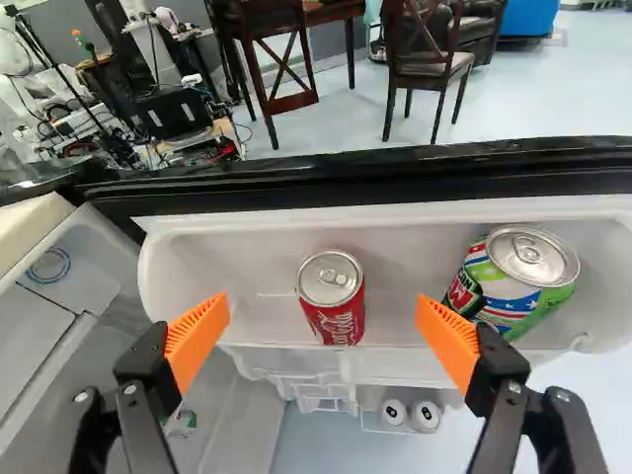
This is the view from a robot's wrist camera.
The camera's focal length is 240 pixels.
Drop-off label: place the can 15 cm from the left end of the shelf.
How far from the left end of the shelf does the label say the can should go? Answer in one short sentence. The label says the can should go 15 cm from the left end of the shelf.
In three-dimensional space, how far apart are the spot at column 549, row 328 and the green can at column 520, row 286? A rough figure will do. About 12 cm
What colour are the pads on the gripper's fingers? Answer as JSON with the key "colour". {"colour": "orange"}
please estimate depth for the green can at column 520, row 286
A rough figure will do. About 15 cm
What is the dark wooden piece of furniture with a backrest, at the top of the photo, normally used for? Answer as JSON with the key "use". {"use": "sitting on"}
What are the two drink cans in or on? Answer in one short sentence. The two cans are in a white door shelf.
